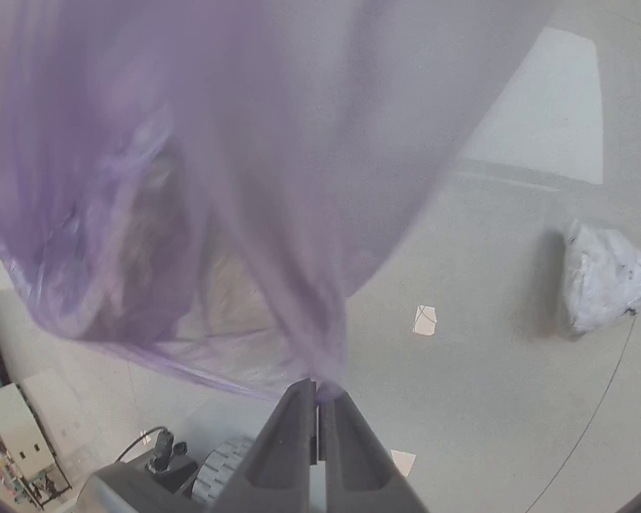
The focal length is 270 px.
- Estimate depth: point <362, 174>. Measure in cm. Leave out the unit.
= 23.1
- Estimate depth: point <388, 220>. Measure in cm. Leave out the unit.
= 24.6
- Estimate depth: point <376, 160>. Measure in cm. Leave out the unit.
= 22.7
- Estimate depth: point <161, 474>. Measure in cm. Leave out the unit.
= 30.3
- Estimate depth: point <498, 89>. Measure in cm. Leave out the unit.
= 21.2
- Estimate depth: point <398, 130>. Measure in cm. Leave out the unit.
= 22.6
